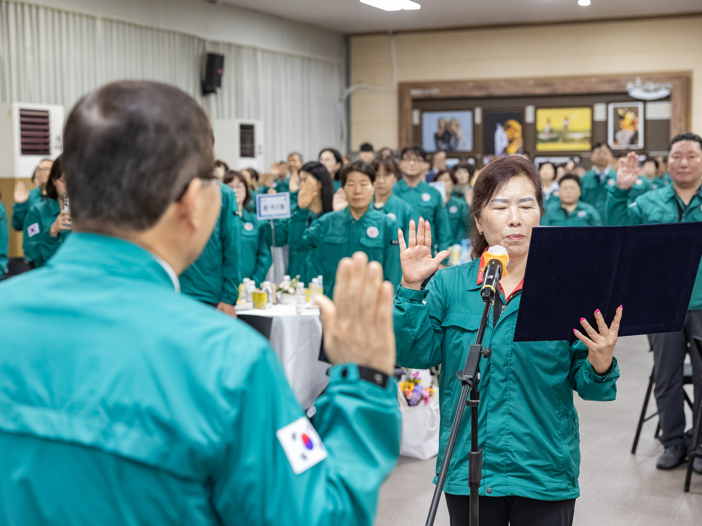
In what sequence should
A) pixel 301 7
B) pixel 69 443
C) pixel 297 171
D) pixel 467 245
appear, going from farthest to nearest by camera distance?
pixel 301 7 > pixel 297 171 > pixel 467 245 > pixel 69 443

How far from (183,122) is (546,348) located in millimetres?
1289

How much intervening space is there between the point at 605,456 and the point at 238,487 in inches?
164

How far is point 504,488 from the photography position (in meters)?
1.89

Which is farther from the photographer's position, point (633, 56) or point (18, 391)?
point (633, 56)

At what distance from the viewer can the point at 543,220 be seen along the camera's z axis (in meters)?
7.93

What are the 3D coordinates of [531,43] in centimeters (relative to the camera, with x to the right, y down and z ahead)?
(342, -415, 1440)

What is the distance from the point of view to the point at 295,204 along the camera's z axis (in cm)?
758

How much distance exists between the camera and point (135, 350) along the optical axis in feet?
2.75

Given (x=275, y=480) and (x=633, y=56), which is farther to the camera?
(x=633, y=56)

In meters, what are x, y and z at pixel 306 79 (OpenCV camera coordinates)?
(-0.85, -3.49, 14.36)

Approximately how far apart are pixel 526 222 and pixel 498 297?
0.24 meters

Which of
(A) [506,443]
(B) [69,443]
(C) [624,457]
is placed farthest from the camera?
(C) [624,457]

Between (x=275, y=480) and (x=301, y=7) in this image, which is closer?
(x=275, y=480)

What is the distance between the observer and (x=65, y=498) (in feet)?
2.72

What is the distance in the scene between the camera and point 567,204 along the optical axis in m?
7.58

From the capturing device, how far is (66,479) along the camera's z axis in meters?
0.83

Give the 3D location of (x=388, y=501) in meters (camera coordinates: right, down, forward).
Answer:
(0.19, 1.23, 3.91)

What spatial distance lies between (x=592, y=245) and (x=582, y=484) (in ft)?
9.00

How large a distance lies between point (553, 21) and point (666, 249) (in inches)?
528

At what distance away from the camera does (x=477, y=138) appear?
14966 mm

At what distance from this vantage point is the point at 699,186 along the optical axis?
431 cm

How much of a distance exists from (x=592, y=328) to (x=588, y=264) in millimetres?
164
